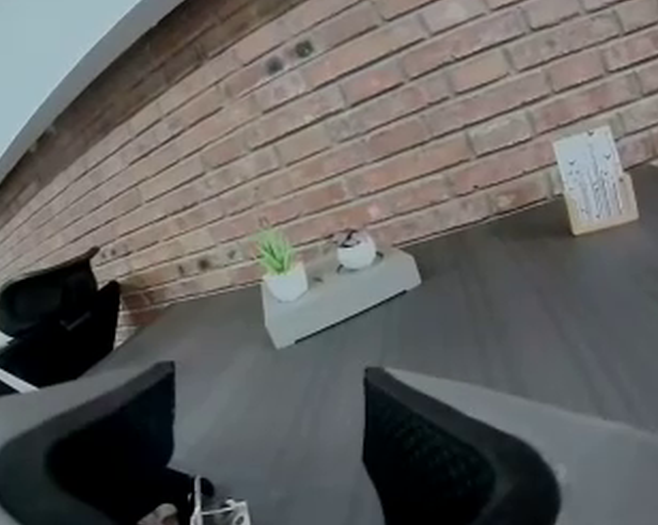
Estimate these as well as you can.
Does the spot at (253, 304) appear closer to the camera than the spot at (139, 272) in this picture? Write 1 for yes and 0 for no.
1
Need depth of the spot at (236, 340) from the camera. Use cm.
55 centimetres.
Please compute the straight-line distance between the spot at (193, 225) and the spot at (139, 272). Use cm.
29 centimetres.
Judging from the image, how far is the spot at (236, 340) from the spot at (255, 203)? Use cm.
31 centimetres.
